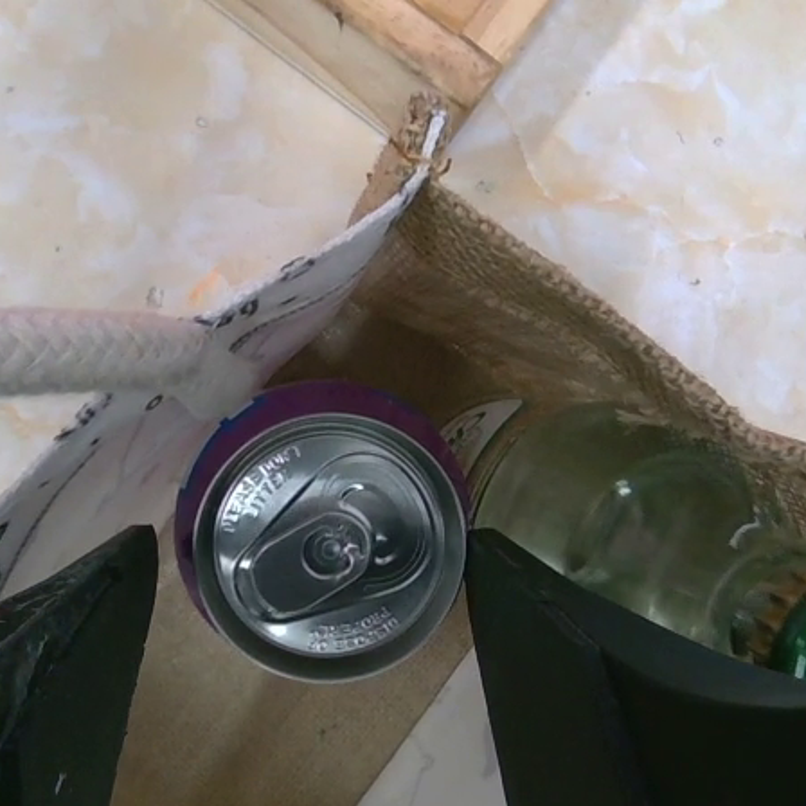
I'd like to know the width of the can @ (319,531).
Maybe 0.06 m.
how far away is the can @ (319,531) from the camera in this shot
Close to 0.14 m.
